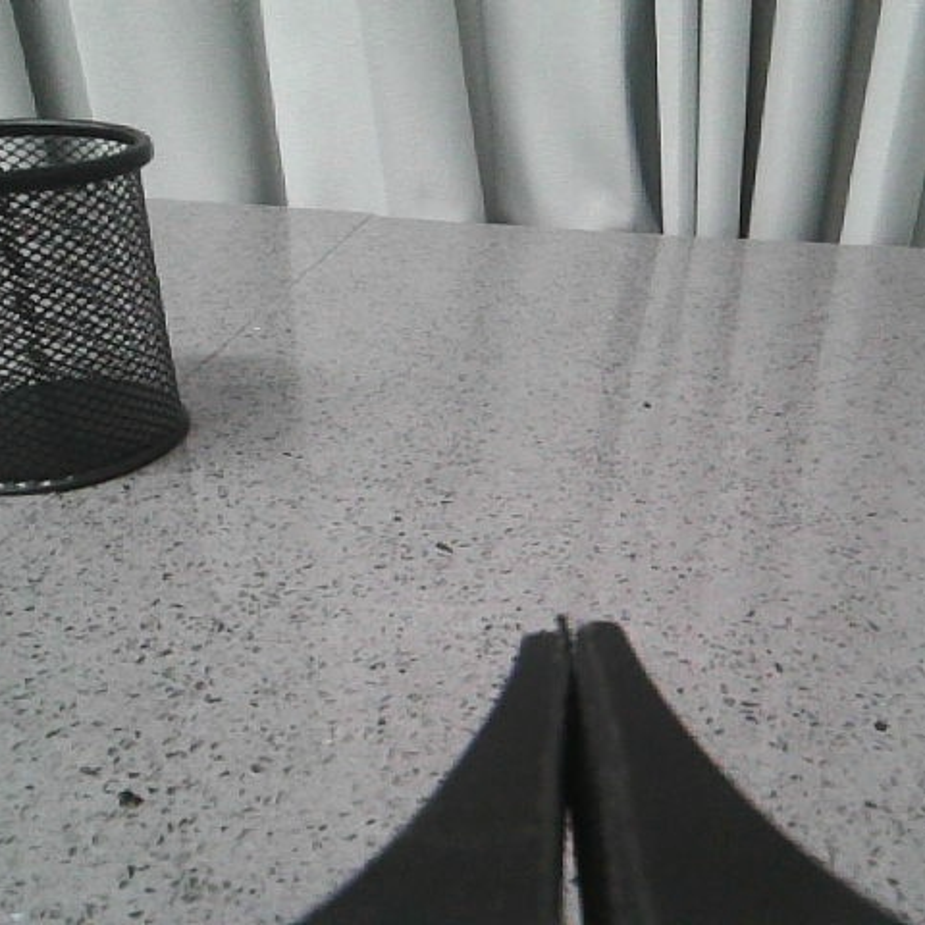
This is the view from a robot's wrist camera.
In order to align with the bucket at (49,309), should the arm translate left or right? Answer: Left
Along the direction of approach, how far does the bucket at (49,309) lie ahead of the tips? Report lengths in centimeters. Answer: Approx. 16.9 centimeters
